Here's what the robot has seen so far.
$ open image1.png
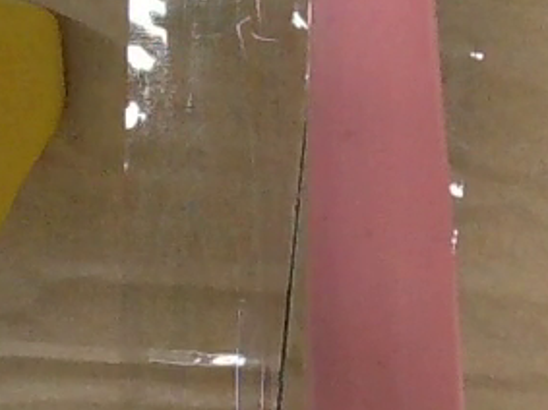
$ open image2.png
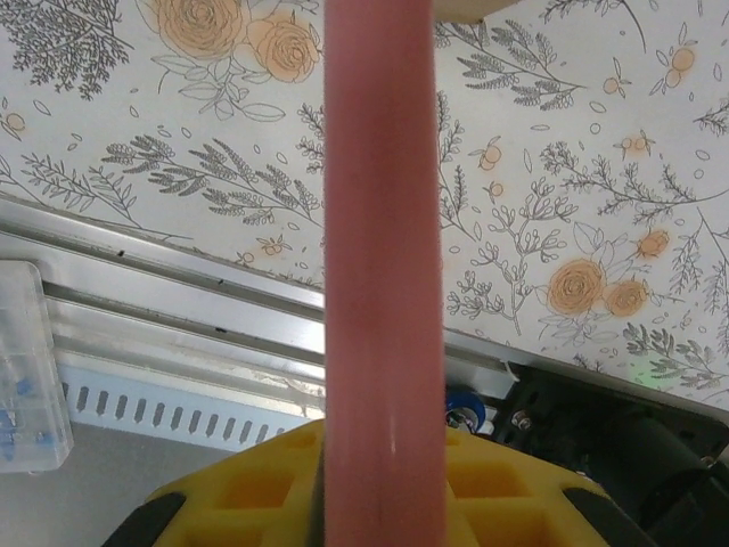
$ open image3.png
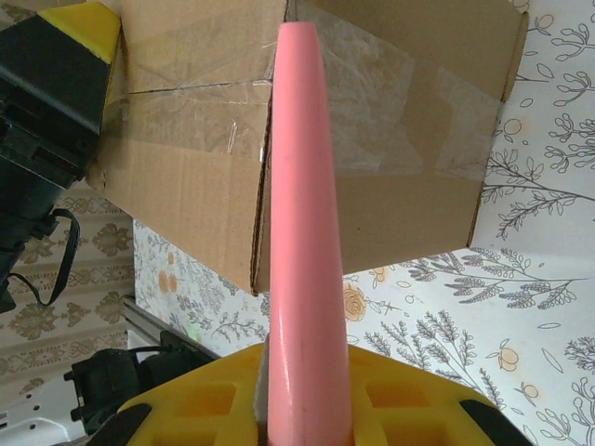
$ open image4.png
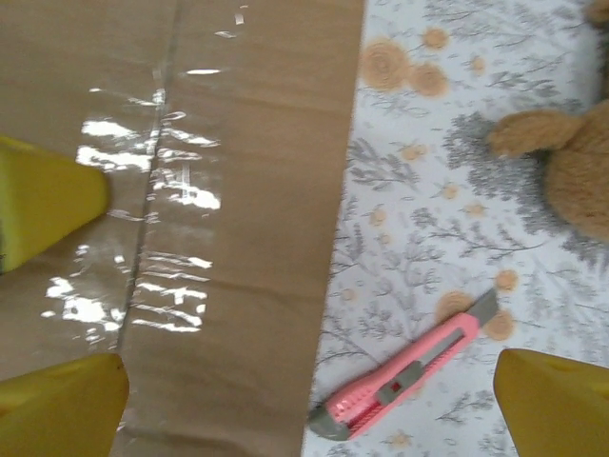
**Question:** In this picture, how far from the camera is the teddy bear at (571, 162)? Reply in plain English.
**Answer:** About 11.3 inches from the camera.

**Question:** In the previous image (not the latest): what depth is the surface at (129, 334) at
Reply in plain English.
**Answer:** Looks like 29.3 inches.

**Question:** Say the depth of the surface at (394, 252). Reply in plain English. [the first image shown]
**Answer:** The surface at (394, 252) sits about 2.3 inches away.

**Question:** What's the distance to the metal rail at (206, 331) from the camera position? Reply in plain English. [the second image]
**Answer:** Somewhere near 10.3 inches.

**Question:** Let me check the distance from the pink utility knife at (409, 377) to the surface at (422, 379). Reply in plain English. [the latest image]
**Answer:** About 0.5 inches.

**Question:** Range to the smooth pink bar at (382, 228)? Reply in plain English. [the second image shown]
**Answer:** That's 2.1 inches.

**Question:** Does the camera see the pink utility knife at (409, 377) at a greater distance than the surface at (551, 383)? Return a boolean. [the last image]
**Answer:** True

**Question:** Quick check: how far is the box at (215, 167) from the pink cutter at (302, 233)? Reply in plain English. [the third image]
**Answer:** Around 3.1 inches, point to point.

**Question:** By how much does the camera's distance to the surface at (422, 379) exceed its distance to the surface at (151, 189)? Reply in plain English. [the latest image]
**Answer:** By about 6.7 inches.

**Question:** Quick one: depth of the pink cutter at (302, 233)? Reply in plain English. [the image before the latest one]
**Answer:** Looks like 2.5 inches.

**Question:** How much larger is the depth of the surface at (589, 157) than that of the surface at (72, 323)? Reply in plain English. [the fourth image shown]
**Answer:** The surface at (589, 157) is 6.2 inches farther back.

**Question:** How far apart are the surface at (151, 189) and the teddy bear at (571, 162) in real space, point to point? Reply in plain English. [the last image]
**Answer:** Looks like 12.1 inches.

